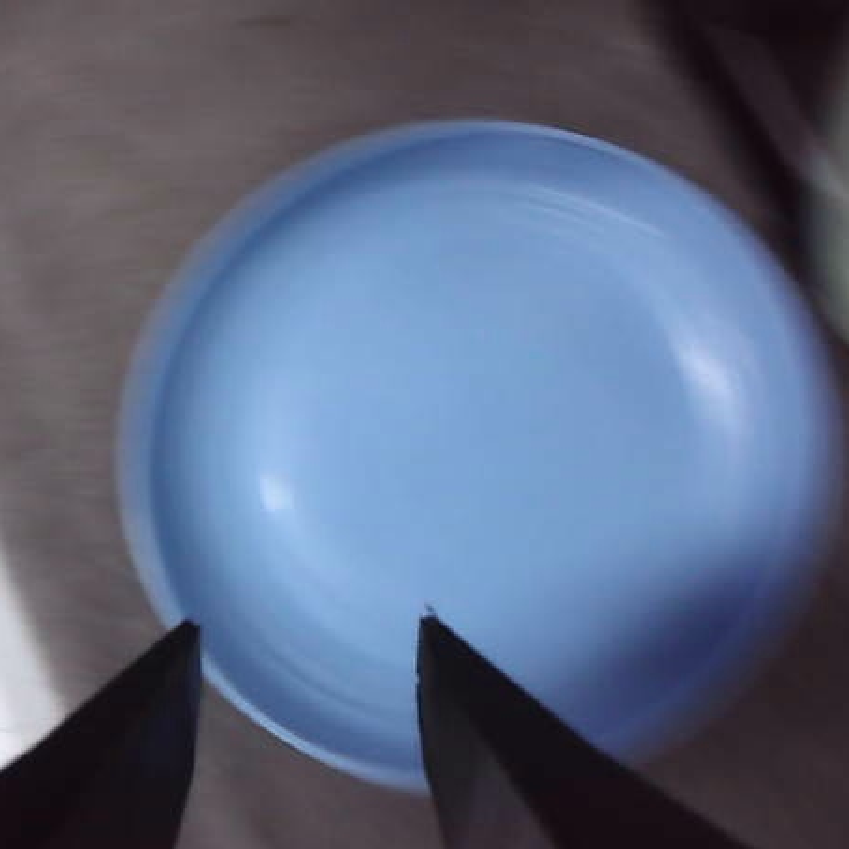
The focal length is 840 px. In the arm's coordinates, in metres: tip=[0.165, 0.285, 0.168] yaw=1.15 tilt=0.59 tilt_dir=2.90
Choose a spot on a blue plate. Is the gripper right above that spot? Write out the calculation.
Blue plate: at (496, 414)
Spot straight below the gripper: (355, 636)
Error right in the image ≈ 0.044 m
Error up in the image ≈ 0.068 m
Image right, in the arm's axes = (cos(yaw), sin(yaw)) = (cos(1.15), sin(1.15)) = (0.408, 0.913)
Image up, in the arm's axes = (-sin(yaw), cos(yaw)) = (-0.913, 0.408)
Move = error right × image right + error up × image up = 0.044 × (0.408, 0.913) + 0.068 × (-0.913, 0.408) = (-0.044, 0.068) m
New position = tip + move = (0.165, 0.285) + (-0.044, 0.068) = (0.121, 0.353) m
Length of the move = √((-0.044)² + 0.068²) = 0.081 m
Lined up (within 0.02 m)? 0.081 ≥ 0.02, so no
